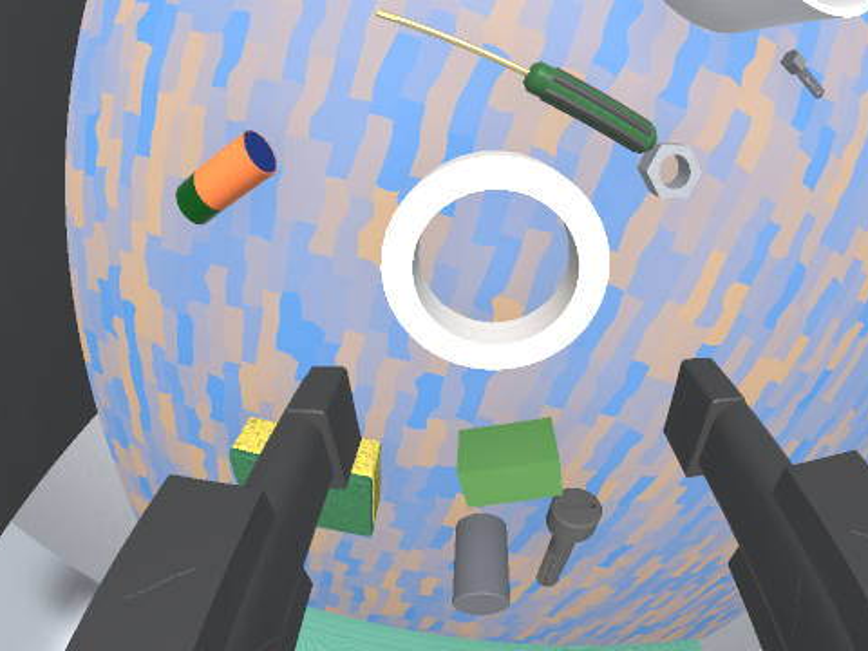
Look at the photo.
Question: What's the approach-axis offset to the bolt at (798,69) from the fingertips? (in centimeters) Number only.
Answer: 10

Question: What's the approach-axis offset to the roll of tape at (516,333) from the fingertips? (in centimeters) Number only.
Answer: 10

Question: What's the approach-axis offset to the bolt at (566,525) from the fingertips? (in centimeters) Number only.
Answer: 9

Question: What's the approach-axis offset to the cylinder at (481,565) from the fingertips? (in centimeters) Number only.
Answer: 7

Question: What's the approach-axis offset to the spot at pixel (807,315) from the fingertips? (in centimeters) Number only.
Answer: 11

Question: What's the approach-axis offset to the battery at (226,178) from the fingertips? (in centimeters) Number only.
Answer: 9

